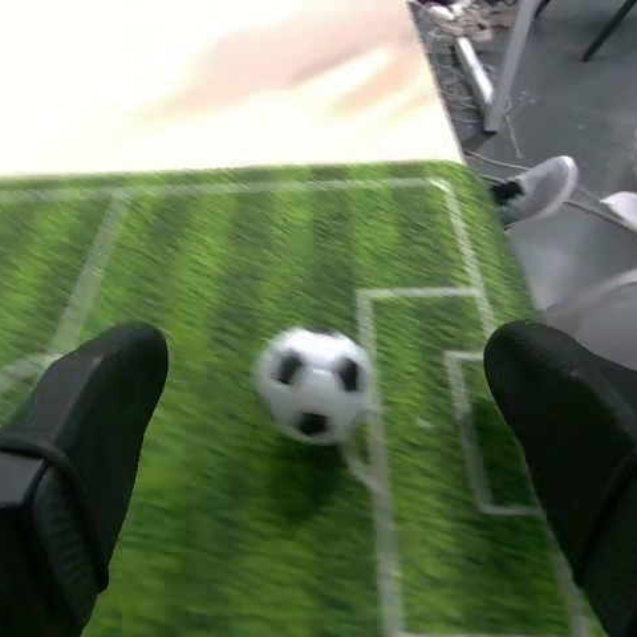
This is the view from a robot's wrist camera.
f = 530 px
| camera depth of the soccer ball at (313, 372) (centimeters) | 10 |
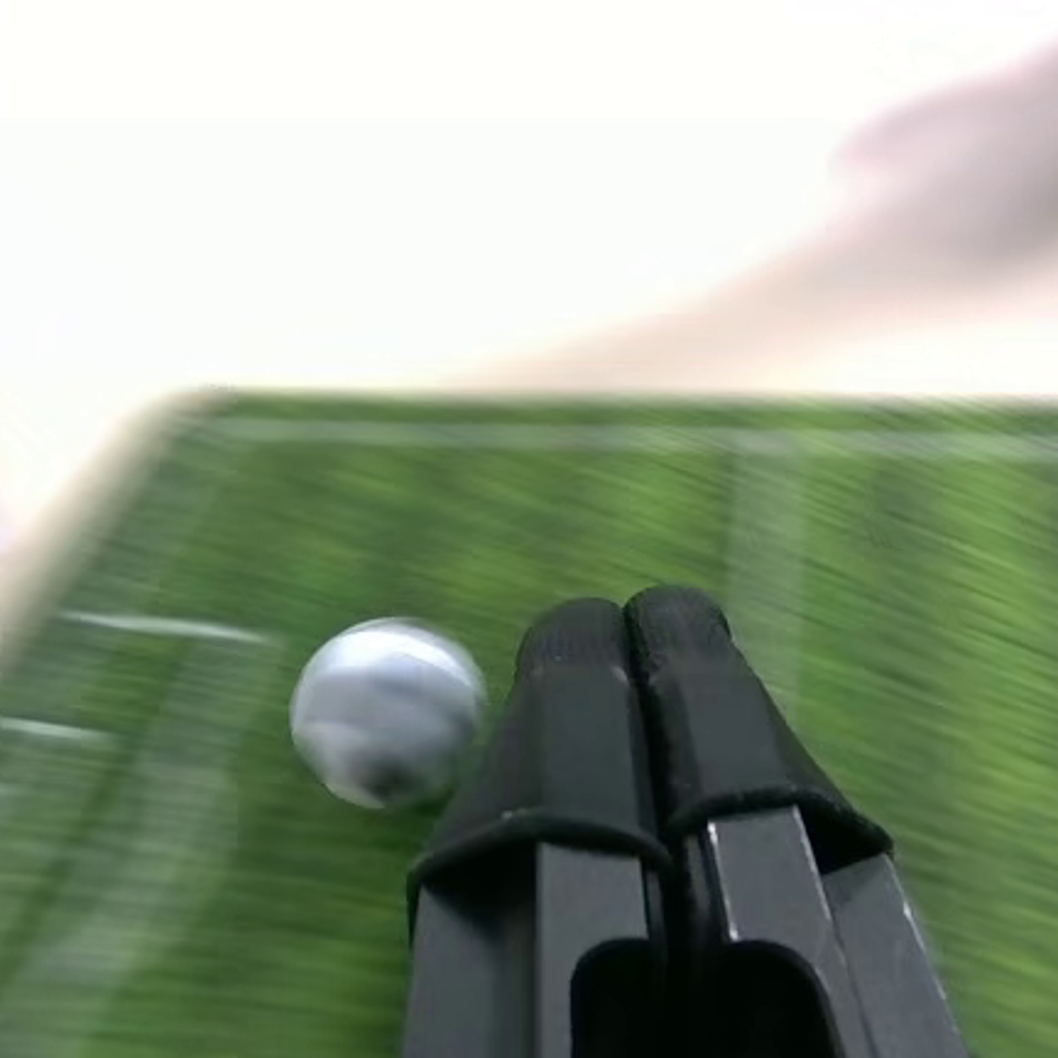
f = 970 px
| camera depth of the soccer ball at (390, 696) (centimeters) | 12 |
